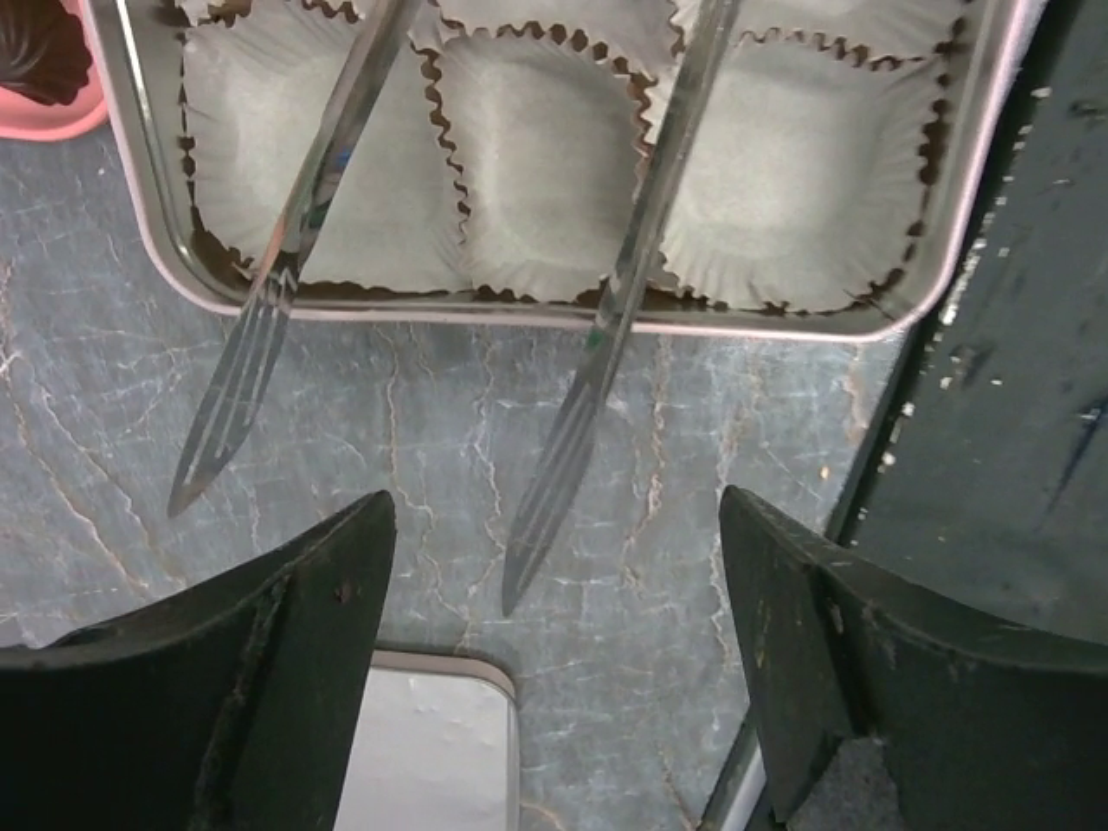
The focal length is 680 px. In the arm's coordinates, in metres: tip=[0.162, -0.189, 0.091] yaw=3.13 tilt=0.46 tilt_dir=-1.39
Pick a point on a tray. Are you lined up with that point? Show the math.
Tray: at (135, 33)
Where the gripper would land: (581, 371)
Offset right in the image ~ -0.096 m
Offset up in the image ~ 0.095 m
Image right, in the arm's axes = (cos(yaw), sin(yaw)) = (cos(3.13), sin(3.13)) = (-1.000, 0.012)
Image up, in the arm's axes = (-sin(yaw), cos(yaw)) = (-0.012, -1.000)
Move = offset right * image right + offset up * image up = -0.096 * (-1.000, 0.012) + 0.095 * (-0.012, -1.000) = (0.095, -0.096) m
Goal = tip + move = (0.162, -0.189) + (0.095, -0.096) = (0.257, -0.285) m
Distance to move = sqrt(0.095**2 + (-0.096)**2) = 0.135 m
Lined up (within 0.02 m)? 0.135 >= 0.02, so no
